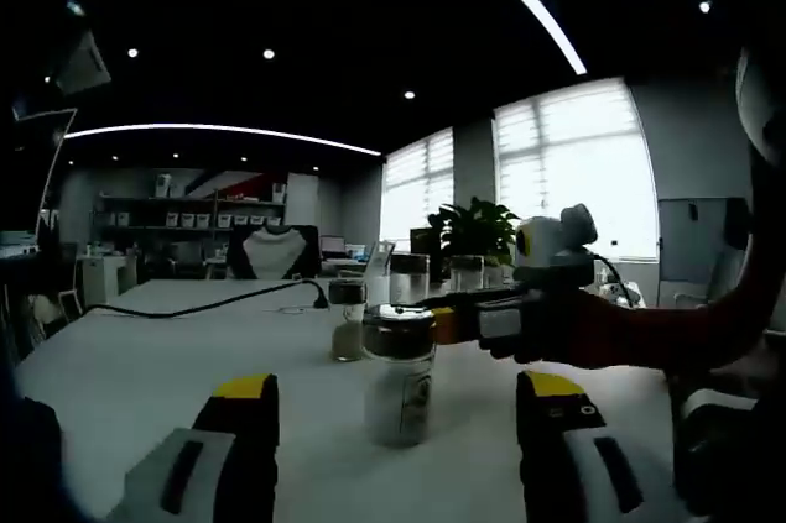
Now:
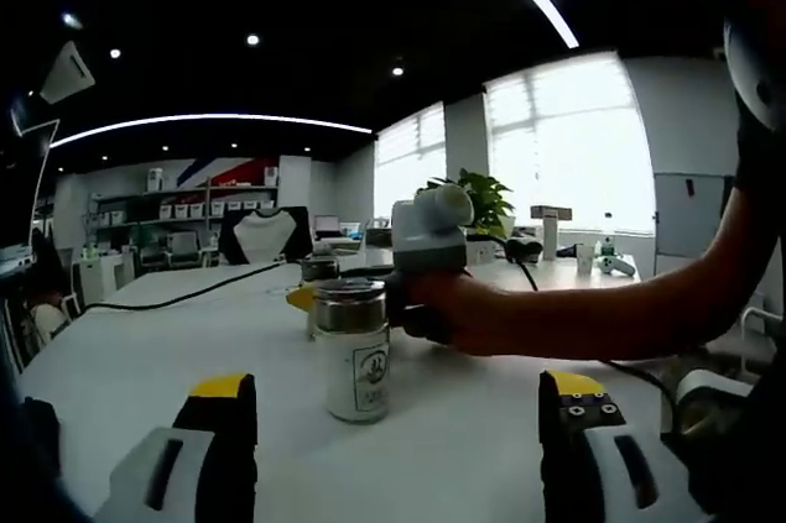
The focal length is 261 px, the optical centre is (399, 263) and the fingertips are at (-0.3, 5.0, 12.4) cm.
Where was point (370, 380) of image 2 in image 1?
[417, 404]
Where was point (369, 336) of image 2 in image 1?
[418, 362]
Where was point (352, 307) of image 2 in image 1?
[402, 333]
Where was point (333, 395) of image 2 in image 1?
[372, 418]
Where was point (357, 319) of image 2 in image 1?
[408, 345]
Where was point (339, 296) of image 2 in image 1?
[390, 322]
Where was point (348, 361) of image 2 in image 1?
[396, 386]
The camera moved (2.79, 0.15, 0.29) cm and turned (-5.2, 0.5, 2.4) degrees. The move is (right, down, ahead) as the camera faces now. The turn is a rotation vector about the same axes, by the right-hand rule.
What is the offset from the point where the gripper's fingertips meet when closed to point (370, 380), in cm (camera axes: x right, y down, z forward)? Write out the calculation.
Same point in image 1: (417, 404)
Lens distortion: too large to triangulate
Depth: about 14.1 cm
Right of the camera: about -1.7 cm
Down from the camera: about 6.9 cm
From the fingertips = (right, down, depth) - fingertips = (-1.7, 6.9, 14.1) - (-0.3, 5.0, 12.4) = (-1.4, 1.9, 1.7) cm
Between the fingers? no
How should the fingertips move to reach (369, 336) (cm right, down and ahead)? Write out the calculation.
Same point in image 1: (418, 362)
Lens distortion: small
Corrected for the turn = (418, 362) rotated by (5.2, -0.5, -2.4) degrees = (419, 335)
Disparity in x = 419 - 369 = 50 px
Pixels from centre = 419 - 399 = 20 px
Depth = (focal length * move right - pixels from centre * move ahead) / disparity = (261 * 2.79 - 20 * 0.29) / 50 = (728.19 - 5.8) / 50 = 722.39 / 50 = 14.4 cm
Right of the camera: about -1.7 cm
Down from the camera: about 4.2 cm
From the fingertips = (right, down, depth) - fingertips = (-1.7, 4.2, 14.4) - (-0.3, 5.0, 12.4) = (-1.4, -0.8, 2.0) cm
Between the fingers? no
